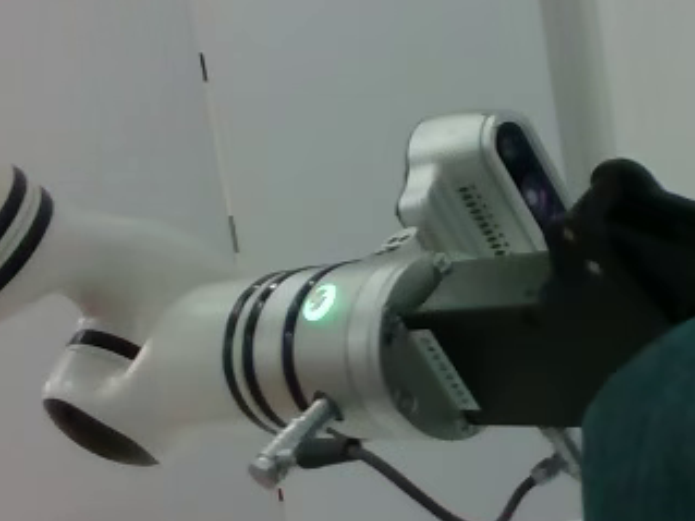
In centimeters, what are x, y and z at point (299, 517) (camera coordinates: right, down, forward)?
(-5.7, 30.4, 156.6)

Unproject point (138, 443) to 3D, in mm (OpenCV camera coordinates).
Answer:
(-76, 67, 493)

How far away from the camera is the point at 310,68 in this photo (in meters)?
1.433

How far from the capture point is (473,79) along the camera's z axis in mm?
1377

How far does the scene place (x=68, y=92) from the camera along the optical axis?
1.503m

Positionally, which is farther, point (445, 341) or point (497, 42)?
point (497, 42)

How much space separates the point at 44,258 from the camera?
0.484 metres

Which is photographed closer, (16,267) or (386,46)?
(16,267)

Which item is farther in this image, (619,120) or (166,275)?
(619,120)

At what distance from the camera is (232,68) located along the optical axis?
1460 mm

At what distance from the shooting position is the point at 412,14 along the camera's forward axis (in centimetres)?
138.2

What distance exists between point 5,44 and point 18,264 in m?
1.076

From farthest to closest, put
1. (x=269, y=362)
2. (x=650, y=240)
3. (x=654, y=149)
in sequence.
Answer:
(x=654, y=149), (x=269, y=362), (x=650, y=240)

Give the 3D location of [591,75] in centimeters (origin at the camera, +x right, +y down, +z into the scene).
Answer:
(22.7, -17.3, 122.2)

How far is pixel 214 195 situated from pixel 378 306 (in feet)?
3.742

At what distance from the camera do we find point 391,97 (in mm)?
1407

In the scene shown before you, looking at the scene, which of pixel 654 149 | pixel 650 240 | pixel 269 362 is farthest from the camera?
pixel 654 149

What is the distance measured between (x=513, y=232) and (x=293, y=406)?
98mm

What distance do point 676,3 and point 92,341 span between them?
0.669 metres

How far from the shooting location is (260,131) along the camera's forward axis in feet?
4.808

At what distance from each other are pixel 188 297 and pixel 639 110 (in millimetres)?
735

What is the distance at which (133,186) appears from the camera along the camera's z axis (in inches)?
59.56

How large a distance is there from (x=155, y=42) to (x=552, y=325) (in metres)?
1.206
